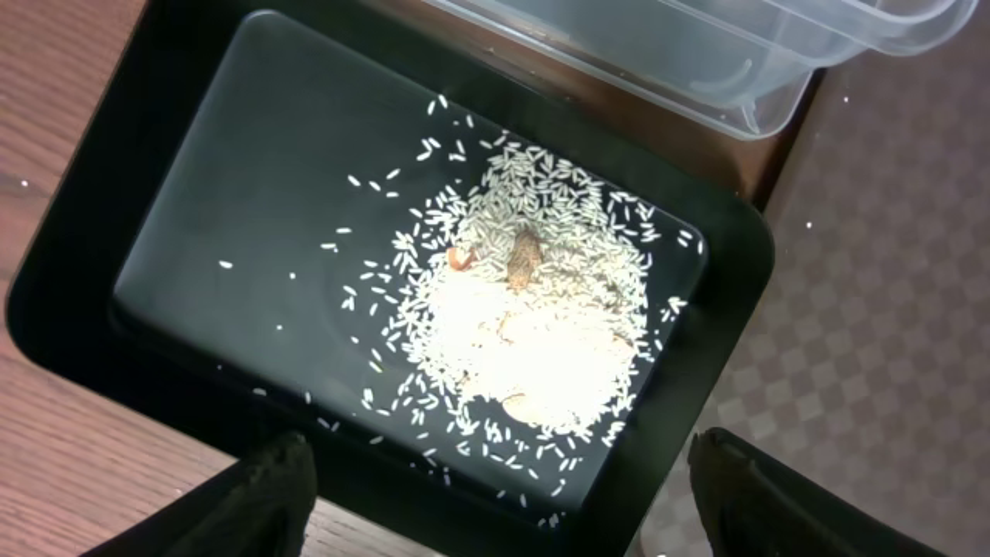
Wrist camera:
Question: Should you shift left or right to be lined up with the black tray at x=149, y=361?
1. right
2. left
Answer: 2.

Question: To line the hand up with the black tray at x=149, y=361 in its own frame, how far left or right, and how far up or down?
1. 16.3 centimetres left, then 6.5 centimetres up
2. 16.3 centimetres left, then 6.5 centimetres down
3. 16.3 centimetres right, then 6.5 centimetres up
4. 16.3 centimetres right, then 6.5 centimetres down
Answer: 2.

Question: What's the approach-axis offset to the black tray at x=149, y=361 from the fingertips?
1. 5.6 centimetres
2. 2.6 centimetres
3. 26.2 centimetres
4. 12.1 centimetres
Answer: 4.

